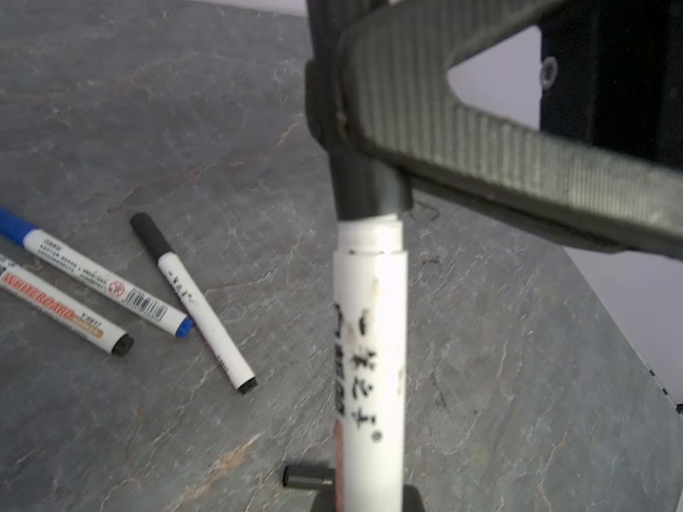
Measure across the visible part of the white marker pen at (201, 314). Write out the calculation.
Real size ≈ 13.9 cm
Edge pixels: (137, 214), (250, 389)
Apparent size = sqrt((250 - 137)^2 + (389 - 214)^2) = 208 px
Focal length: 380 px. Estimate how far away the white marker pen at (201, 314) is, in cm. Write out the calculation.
Distance = focal length * real size / apparent size = 380 * 13.9 / 208 = 25.4 cm
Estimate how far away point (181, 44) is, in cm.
36.2
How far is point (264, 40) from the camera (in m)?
0.426
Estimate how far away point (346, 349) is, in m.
0.064
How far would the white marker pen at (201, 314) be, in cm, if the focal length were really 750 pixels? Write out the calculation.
Distance = focal length * real size / apparent size = 750 * 13.9 / 208 = 50.1 cm
